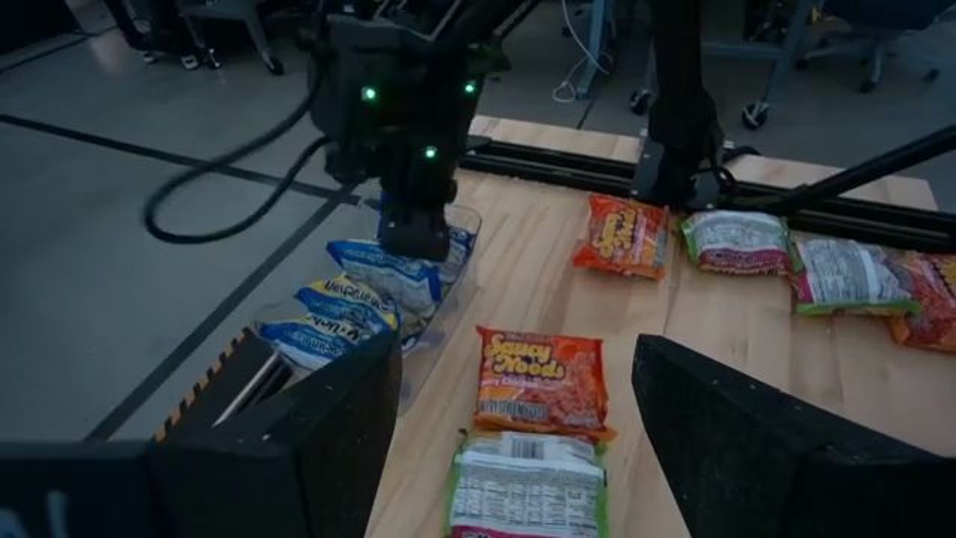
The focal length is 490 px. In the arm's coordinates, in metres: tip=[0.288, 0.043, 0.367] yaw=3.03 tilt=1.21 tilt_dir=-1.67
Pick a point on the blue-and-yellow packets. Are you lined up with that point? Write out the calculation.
Blue-and-yellow packets: pixel (386, 269)
Where the gripper would land, going straight down: below the image
Error right in the image: about -0.122 m
Error up in the image: about 0.322 m
Image right, in the arm's axes = (cos(yaw), sin(yaw)) = (cos(3.03), sin(3.03)) = (-0.994, 0.111)
Image up, in the arm's axes = (-sin(yaw), cos(yaw)) = (-0.111, -0.994)
Move = error right * image right + error up * image up = -0.122 * (-0.994, 0.111) + 0.322 * (-0.111, -0.994) = (0.086, -0.334) m
New position = tip + move = (0.288, 0.043) + (0.086, -0.334) = (0.374, -0.291) m
Length of the move = sqrt(0.086^2 + (-0.334)^2) = 0.345 m
Lined up (within 0.02 m)? 0.345 >= 0.02, so no
